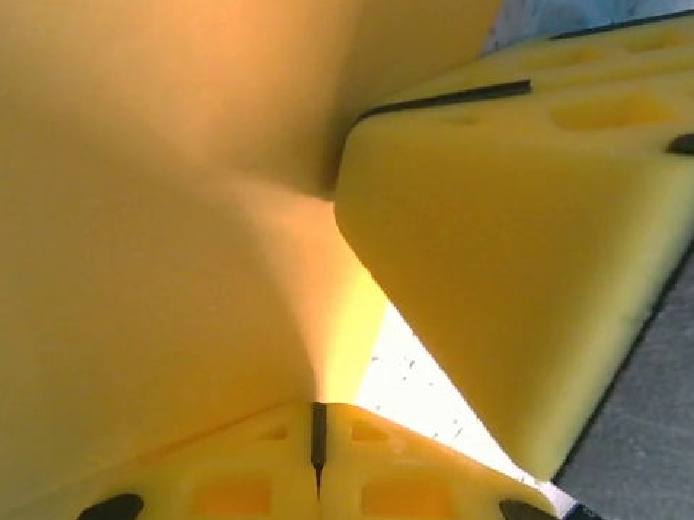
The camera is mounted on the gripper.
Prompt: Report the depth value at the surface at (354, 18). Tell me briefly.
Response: 6.5 cm from the camera.

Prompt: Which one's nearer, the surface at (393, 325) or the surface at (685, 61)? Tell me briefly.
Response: The closer one is the surface at (685, 61).

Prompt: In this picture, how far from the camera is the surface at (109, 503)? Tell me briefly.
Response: About 6.2 cm from the camera.

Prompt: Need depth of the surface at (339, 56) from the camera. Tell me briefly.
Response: 6.6 cm or so.

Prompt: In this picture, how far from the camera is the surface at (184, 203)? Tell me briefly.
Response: Approximately 6.1 cm.

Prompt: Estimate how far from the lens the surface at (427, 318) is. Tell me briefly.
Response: Approximately 6.2 cm.

